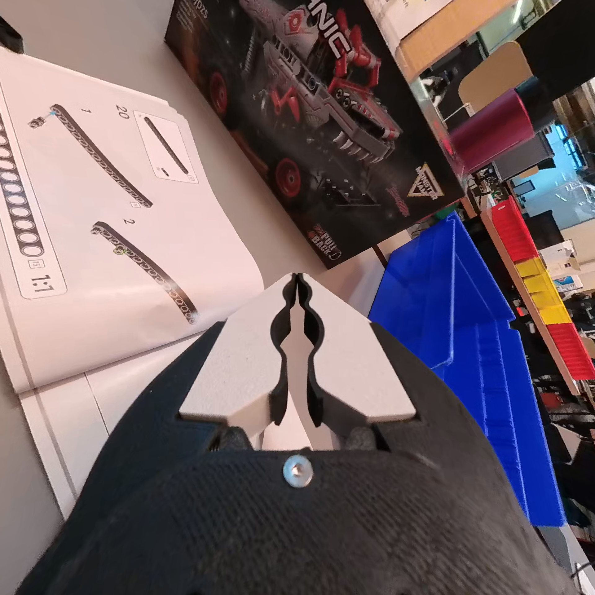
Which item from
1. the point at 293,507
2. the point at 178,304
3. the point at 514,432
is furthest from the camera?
the point at 514,432

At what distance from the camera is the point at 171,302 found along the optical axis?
13.5 cm

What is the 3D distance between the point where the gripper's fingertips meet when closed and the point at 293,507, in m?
0.120

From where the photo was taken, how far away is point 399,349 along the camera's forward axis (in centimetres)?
8.4

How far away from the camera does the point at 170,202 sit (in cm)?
17.4

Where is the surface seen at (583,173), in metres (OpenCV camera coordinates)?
(5.359, -2.327, 4.680)

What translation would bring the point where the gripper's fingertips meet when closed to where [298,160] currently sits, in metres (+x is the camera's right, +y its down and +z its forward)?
(0.001, -0.111, 0.076)

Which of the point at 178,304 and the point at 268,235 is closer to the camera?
the point at 178,304

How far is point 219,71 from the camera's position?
0.716 feet

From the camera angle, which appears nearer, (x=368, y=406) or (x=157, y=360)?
(x=368, y=406)

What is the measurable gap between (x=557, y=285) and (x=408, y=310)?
6.774 ft

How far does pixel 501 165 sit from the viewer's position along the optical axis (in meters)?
1.923

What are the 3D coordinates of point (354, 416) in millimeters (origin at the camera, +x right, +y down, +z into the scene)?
(15, 31, 65)

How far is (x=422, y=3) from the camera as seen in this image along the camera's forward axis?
0.237m

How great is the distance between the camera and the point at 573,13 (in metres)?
0.859

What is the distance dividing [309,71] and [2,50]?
18.4 centimetres

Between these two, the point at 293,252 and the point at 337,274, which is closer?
the point at 293,252

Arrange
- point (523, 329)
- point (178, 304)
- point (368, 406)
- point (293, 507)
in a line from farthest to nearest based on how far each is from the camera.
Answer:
point (523, 329) > point (178, 304) > point (368, 406) > point (293, 507)

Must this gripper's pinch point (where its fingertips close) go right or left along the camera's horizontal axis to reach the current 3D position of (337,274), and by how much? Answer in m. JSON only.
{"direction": "right", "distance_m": 0.048}

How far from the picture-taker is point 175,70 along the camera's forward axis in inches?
8.83

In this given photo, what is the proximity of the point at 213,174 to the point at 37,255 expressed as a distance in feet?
0.473

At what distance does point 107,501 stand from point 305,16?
0.266 metres

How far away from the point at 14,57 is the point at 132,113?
0.058 meters

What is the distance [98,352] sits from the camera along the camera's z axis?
11.5 cm

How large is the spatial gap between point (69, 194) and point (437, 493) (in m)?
0.197

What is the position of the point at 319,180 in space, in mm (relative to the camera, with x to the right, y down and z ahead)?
(20, -107, 229)

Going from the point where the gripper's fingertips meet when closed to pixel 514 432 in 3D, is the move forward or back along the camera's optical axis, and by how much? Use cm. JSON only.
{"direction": "forward", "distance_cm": 13.1}
